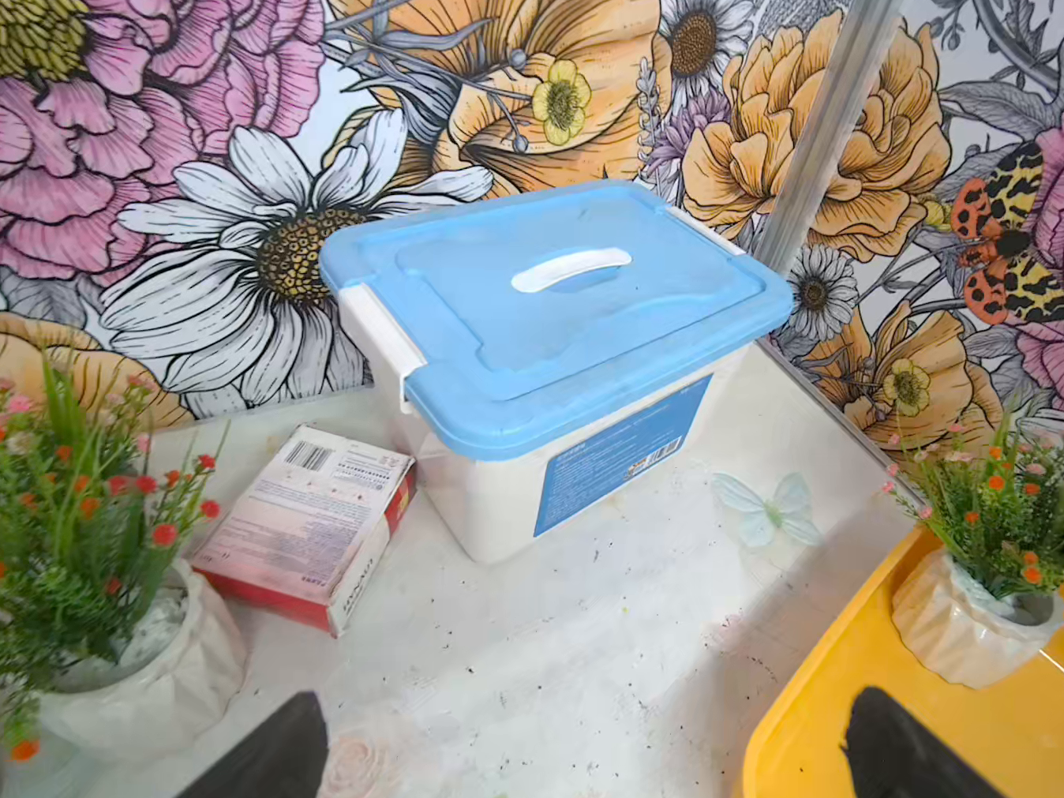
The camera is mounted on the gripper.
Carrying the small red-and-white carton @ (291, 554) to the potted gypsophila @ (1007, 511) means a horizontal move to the right in the frame.
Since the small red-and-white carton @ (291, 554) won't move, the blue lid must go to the left in the image to meet it.
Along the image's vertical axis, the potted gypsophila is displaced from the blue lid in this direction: down.
